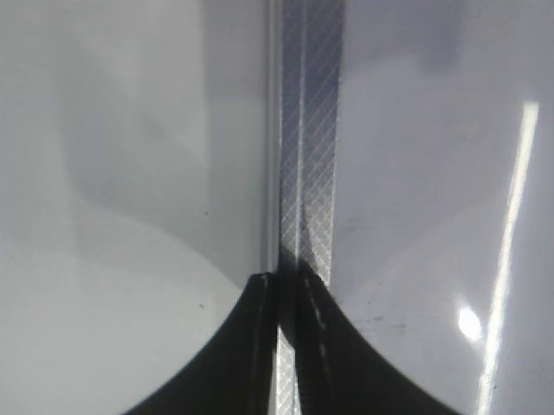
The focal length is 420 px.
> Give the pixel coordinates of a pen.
I'd need a view that shows the pen, and this one doesn't.
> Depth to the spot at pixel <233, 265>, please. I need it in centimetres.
12.3 centimetres
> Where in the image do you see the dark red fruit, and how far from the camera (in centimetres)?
I don't see the dark red fruit anywhere in the frame.
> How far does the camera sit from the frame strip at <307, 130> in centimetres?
10.4 centimetres
